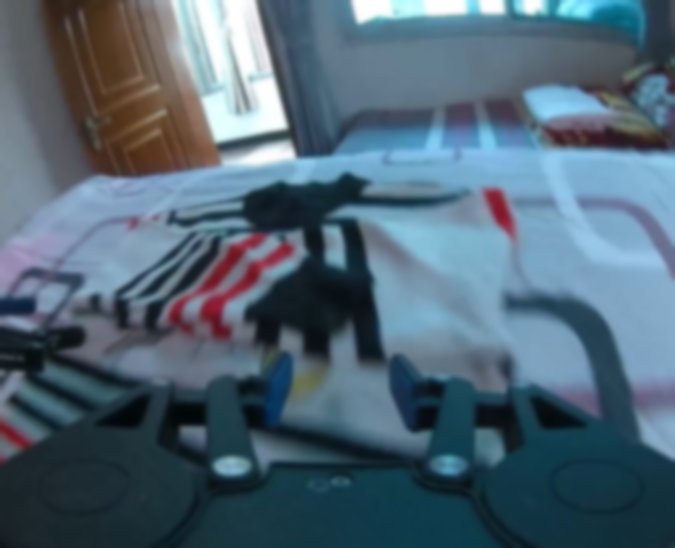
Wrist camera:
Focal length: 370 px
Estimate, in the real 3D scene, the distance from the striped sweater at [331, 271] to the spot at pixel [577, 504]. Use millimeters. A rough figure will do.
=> 258 mm
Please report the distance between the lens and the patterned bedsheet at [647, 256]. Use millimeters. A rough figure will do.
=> 232 mm
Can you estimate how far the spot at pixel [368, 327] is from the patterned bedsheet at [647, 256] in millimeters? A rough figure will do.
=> 251 mm
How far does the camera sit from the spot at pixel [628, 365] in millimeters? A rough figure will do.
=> 172 mm
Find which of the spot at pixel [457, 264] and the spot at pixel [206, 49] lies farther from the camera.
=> the spot at pixel [206, 49]
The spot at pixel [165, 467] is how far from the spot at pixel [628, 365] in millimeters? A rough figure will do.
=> 246 mm
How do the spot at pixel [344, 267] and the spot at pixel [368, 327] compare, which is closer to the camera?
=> the spot at pixel [368, 327]
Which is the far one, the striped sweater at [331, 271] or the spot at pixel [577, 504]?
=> the striped sweater at [331, 271]
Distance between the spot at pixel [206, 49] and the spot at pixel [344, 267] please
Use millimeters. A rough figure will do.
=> 3972 mm
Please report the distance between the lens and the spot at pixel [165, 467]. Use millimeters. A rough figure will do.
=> 54 mm
